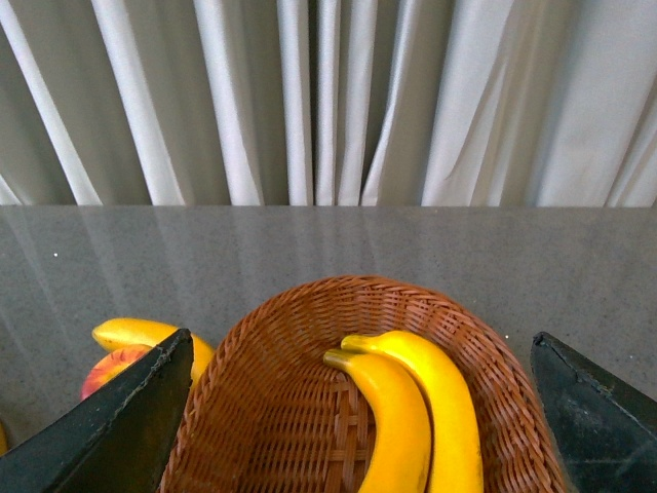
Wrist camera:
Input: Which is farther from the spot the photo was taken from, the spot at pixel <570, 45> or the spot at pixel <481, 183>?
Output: The spot at pixel <481, 183>
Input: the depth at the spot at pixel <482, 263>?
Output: ~53.5 centimetres
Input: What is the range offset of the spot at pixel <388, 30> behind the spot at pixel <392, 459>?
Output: ~27.7 centimetres
